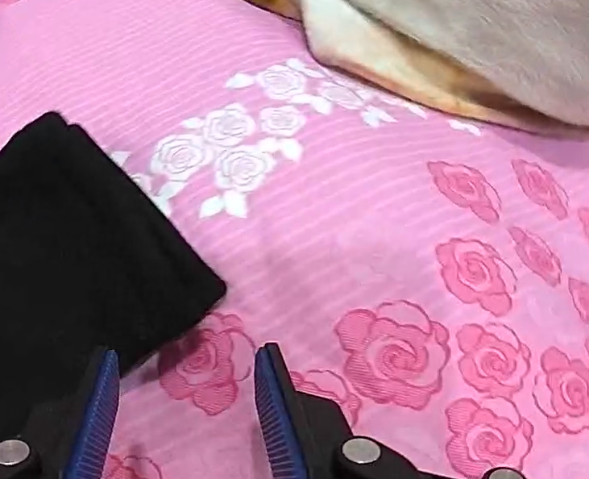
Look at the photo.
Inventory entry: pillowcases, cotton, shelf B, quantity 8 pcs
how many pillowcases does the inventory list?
The inventory lists 8 pcs.

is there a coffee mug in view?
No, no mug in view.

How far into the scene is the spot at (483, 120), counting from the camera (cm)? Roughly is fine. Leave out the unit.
24

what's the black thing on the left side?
It looks like a piece of folded black fabric.

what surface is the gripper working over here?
It's over a pink floral sheet, probably on a bed.

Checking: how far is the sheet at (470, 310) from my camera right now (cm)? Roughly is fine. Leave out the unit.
19

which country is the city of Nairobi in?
Nairobi is in Kenya.

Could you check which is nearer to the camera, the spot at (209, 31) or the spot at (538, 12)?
spot at (538, 12)

